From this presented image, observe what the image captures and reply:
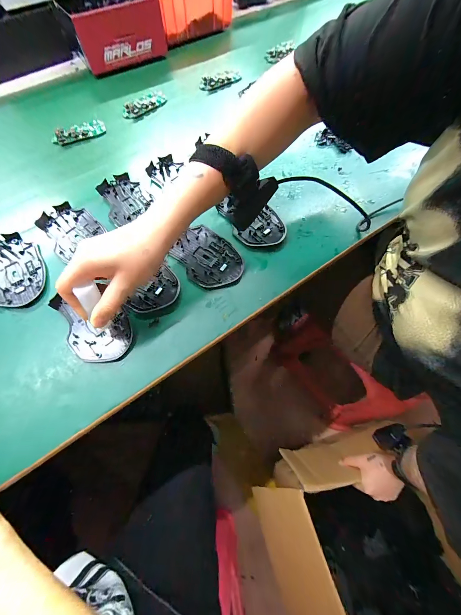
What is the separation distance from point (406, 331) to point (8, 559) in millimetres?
430

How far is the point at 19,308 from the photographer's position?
29.9 centimetres

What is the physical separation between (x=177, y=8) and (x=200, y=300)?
0.707 m

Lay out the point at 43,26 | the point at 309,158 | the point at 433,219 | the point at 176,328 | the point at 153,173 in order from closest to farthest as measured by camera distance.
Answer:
the point at 433,219 < the point at 176,328 < the point at 153,173 < the point at 309,158 < the point at 43,26

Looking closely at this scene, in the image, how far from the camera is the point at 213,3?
22.10 inches

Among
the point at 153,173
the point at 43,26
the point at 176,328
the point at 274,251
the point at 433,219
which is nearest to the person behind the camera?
the point at 433,219

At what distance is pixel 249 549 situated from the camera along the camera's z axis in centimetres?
82.9

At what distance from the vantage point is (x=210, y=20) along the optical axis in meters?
0.581

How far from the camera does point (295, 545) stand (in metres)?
0.904

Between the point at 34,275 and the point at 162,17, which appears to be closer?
the point at 34,275

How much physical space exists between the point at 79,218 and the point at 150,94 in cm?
35.7

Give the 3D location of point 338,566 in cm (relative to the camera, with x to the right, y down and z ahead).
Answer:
(30.1, 72.9, 73.6)

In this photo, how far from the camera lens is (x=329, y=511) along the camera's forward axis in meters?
0.793

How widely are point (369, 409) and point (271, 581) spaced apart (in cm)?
67.0

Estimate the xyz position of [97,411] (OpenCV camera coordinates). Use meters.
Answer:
(-0.149, 0.114, 0.267)

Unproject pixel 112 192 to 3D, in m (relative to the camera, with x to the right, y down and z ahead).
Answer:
(-0.189, -0.184, 0.375)

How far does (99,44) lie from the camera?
1.612 feet

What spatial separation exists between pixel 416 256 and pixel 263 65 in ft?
2.026

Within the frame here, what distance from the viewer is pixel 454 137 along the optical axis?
0.695 ft

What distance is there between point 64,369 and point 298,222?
373 millimetres

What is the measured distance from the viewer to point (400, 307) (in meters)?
0.280

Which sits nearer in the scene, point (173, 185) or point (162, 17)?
point (173, 185)

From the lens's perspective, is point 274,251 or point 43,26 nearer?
point 274,251
